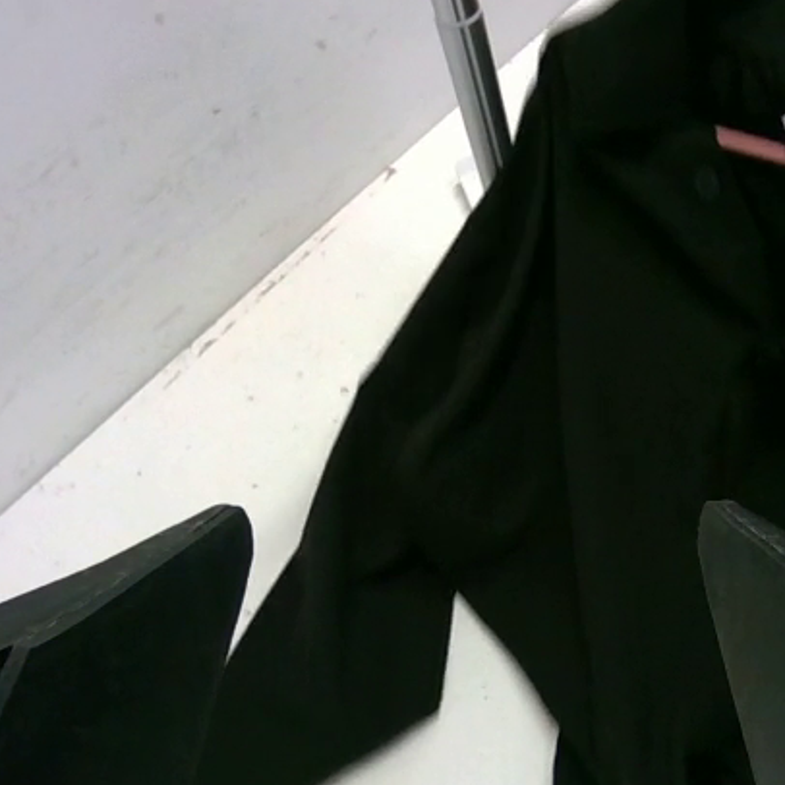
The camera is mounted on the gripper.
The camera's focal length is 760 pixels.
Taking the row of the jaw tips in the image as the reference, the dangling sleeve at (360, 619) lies below it.
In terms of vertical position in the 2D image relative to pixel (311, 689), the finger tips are further up.
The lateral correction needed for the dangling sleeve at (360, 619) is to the left.
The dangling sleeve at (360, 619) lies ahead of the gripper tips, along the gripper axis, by 13.0 cm.
